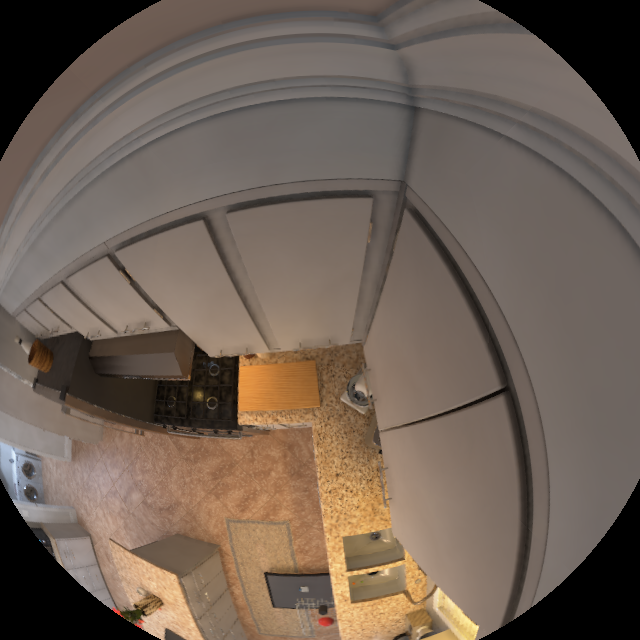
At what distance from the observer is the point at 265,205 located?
1.330ft

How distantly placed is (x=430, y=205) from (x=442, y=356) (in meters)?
0.269

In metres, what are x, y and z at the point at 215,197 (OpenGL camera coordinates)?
(-0.224, 0.263, -0.372)

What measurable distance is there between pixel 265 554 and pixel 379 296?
105.08 inches

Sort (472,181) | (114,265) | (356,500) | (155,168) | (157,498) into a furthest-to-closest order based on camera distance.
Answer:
(157,498) → (356,500) → (114,265) → (155,168) → (472,181)

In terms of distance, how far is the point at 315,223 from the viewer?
0.459m

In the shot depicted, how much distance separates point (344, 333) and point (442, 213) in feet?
2.270

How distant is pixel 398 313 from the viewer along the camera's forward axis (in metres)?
0.524

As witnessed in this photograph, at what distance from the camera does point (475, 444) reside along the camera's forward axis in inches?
8.72

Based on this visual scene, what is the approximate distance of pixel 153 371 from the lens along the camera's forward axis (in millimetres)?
751

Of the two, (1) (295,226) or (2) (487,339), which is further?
(1) (295,226)

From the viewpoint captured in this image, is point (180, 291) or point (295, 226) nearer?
point (295, 226)

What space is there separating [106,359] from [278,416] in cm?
109.4

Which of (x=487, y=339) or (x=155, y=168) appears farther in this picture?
(x=155, y=168)

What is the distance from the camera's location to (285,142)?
0.299 meters

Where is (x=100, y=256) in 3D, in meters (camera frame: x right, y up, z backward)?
(-0.685, 0.198, -0.398)

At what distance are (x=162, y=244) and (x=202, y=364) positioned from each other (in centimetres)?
125.7

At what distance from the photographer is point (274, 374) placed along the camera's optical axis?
1.385 m

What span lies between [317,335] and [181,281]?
1.895 ft

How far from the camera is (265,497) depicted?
160.9 cm

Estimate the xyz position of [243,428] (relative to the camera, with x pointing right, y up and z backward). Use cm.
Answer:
(-54.2, -76.9, -132.7)

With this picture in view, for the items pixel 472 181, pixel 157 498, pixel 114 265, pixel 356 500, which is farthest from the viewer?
pixel 157 498

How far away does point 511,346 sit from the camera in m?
0.181
